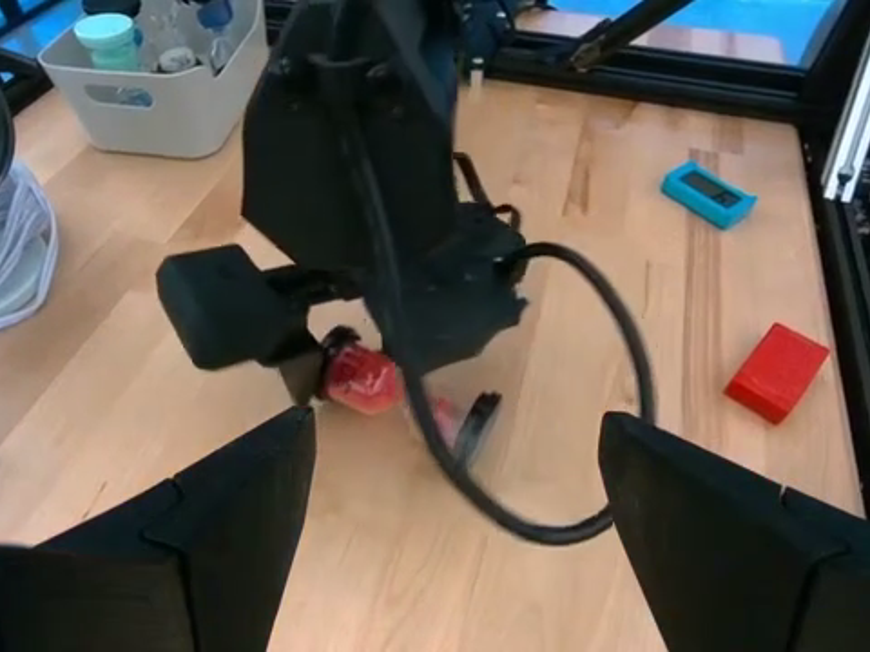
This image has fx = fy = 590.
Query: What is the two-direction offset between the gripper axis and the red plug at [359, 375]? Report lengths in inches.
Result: 1.2 in left, 2.4 in down
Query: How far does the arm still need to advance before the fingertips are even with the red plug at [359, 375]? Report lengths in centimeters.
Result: 16.2 cm
